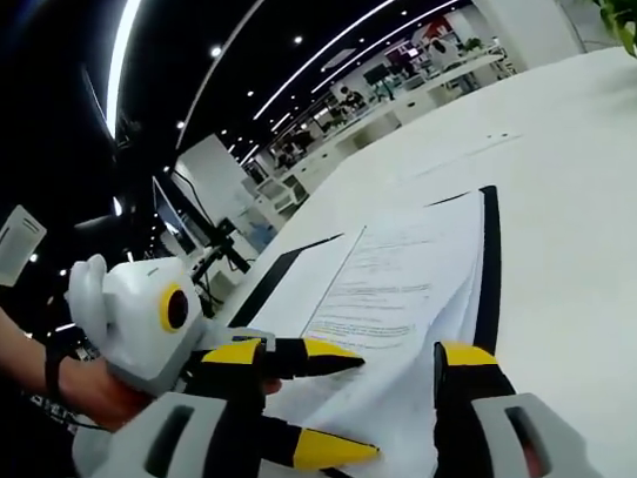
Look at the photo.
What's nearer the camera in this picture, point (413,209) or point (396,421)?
Point (396,421)
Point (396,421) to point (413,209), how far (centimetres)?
28.3 centimetres
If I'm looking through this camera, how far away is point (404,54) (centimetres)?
364.9 centimetres
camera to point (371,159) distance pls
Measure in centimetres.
77.4 centimetres
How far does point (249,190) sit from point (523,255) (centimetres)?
405.4 centimetres
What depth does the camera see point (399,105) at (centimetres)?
199.8 centimetres
